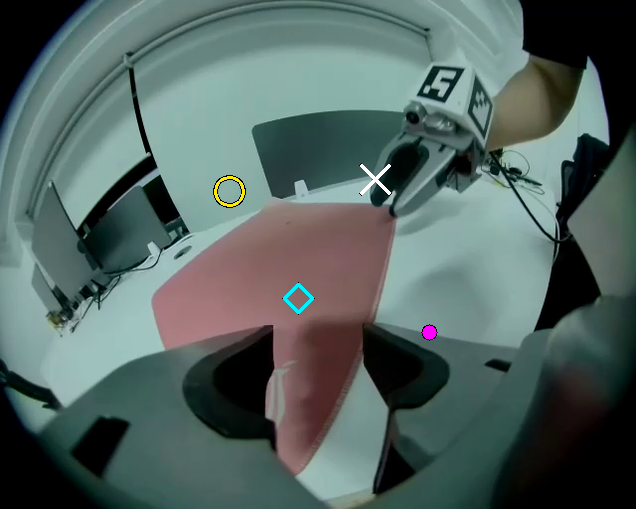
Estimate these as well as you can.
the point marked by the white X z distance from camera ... 20 centimeters.
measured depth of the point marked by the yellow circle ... 64 centimeters.
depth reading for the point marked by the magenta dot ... 12 centimeters.
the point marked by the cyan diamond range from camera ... 18 centimeters.
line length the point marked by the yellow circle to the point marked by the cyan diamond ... 71 centimeters.
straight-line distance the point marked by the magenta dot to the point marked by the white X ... 20 centimeters.
